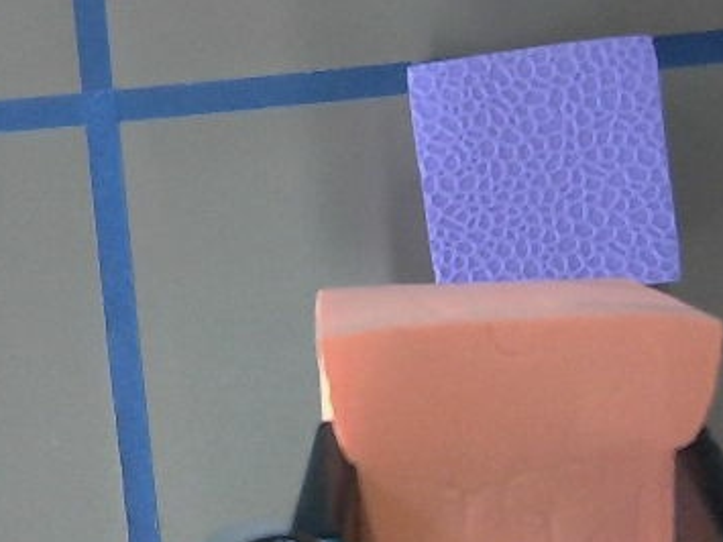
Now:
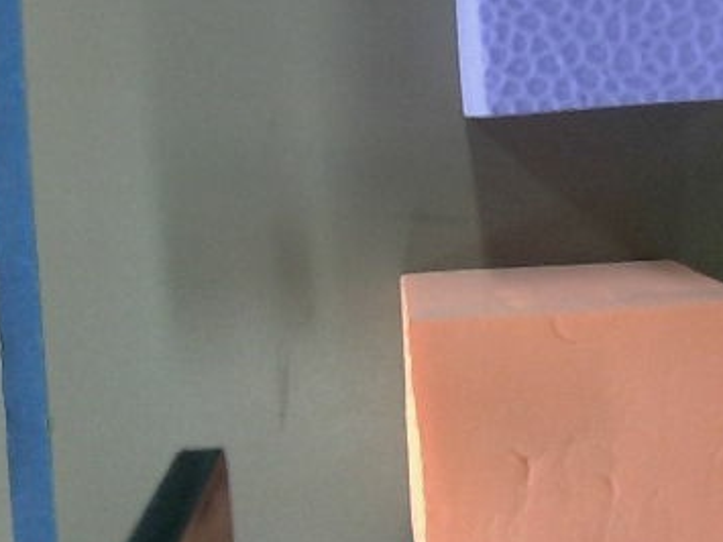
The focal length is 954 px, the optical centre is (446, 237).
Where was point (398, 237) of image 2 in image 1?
hidden
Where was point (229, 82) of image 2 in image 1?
[276, 267]
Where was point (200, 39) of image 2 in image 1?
[254, 237]
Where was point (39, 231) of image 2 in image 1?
[146, 382]
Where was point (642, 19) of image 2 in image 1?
[541, 237]
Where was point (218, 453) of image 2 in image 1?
on the gripper
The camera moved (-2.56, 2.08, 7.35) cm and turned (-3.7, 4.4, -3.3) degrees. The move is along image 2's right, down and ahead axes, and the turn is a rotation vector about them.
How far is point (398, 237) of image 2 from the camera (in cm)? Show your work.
Match in image 1: hidden, so can't triangulate
Depth ≈ 21.5 cm
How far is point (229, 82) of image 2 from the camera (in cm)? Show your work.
Match in image 1: (276, 267)
Lens distortion: small
With the camera's turn undone = (276, 267) rotated by (3.7, -4.4, 3.3) degrees = (199, 193)
Parallax in y = 193 - 82 = 111 px
Pixels from centre = 193 - 237 = -44 px
Depth = (focal length × move down - pixels from centre × move ahead) / parallax = (954 × 2.08 - (-44) × 7.35) / 111 = (1984.32 - (-323.4)) / 111 = 2307.72 / 111 = 20.8 cm
